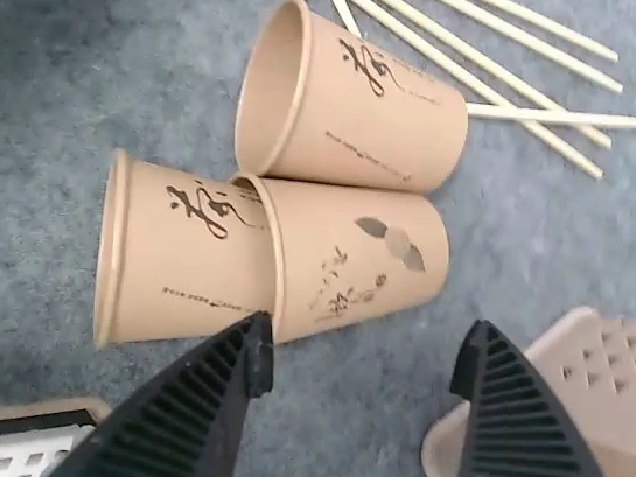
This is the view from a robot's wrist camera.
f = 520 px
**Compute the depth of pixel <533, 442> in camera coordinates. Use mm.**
89 millimetres

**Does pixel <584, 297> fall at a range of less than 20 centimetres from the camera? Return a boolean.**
false

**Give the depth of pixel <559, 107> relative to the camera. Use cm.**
30.7 centimetres

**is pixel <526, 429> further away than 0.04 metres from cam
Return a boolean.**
true

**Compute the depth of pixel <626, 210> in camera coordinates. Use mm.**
320 millimetres

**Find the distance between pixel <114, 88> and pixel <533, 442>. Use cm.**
21.5 centimetres

